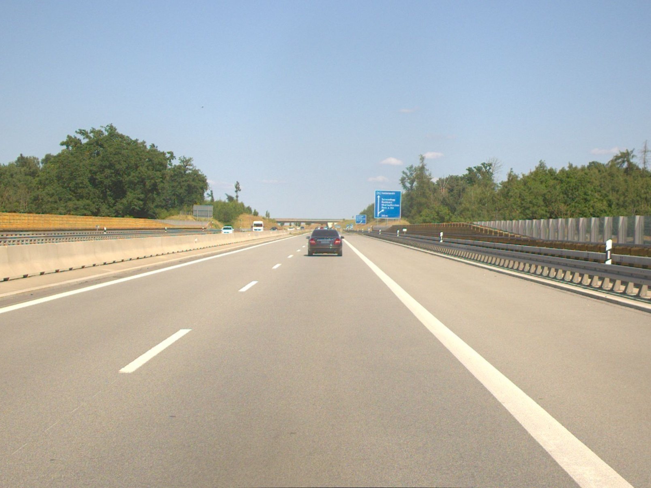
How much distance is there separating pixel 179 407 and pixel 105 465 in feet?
9.34

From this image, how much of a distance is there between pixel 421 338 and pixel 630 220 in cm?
1985

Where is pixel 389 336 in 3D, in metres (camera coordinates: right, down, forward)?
(0.88, 1.25, 19.05)

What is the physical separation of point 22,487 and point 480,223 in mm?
70488

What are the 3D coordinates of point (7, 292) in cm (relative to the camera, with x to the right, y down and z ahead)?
(-627, 95, 2765)

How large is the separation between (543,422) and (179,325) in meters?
10.8

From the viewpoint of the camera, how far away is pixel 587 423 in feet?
35.0

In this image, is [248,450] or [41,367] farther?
[41,367]

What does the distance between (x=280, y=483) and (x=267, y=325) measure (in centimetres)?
1270

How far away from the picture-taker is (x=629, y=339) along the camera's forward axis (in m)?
18.6

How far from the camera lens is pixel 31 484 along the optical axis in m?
8.16

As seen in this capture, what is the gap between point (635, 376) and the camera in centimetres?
1402

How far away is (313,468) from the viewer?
8.79 meters

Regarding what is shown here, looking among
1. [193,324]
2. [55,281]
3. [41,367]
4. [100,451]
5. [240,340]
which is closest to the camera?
[100,451]

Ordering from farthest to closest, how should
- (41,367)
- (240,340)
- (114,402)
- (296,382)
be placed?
(240,340) > (41,367) > (296,382) > (114,402)

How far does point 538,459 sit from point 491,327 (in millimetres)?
11575

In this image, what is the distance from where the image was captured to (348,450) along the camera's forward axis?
9.39 m

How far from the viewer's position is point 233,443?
9709mm

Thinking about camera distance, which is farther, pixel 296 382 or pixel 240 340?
pixel 240 340

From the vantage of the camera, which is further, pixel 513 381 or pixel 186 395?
pixel 513 381

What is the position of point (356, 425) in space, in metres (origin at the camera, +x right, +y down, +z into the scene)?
(0.24, 1.38, 10.66)

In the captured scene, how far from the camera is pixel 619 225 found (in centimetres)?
3911

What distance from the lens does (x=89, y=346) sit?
17016 millimetres
